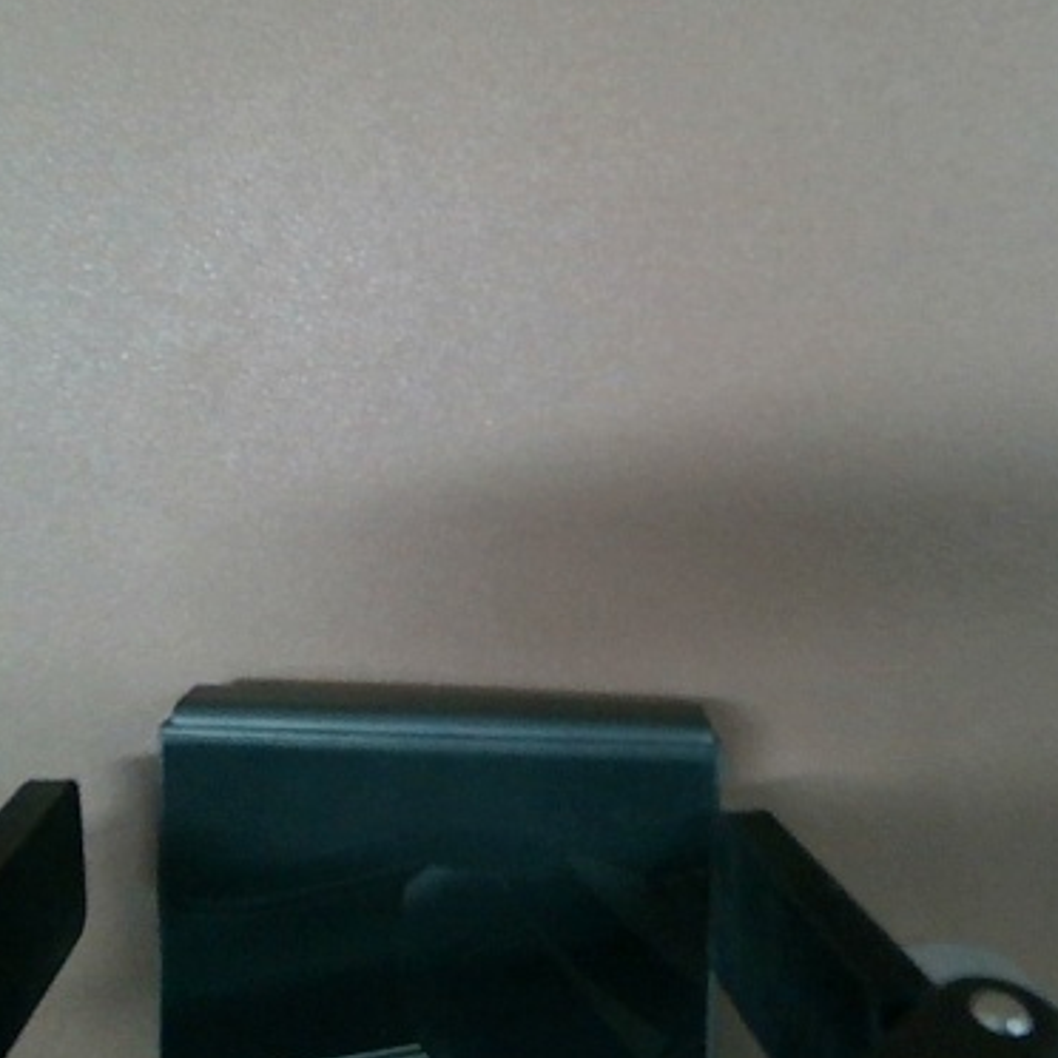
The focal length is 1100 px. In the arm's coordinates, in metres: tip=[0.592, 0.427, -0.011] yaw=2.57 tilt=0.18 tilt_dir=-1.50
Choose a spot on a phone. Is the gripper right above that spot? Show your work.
Phone: pixel (430, 891)
Where the gripper would land: (415, 814)
Error right in the image: about 0.005 m
Error up in the image: about -0.003 m
Image right, in the arm's axes = (cos(yaw), sin(yaw)) = (cos(2.57), sin(2.57)) = (-0.841, 0.541)
Image up, in the arm's axes = (-sin(yaw), cos(yaw)) = (-0.541, -0.841)
Move = error right * image right + error up * image up = 0.005 * (-0.841, 0.541) + (-0.003) * (-0.541, -0.841) = (-0.003, 0.005) m
New position = tip + move = (0.592, 0.427) + (-0.003, 0.005) = (0.589, 0.432) m
Distance to move = sqrt((-0.003)^2 + 0.005^2) = 0.006 m
Lined up (within 0.02 m)? 0.006 < 0.02, so yes
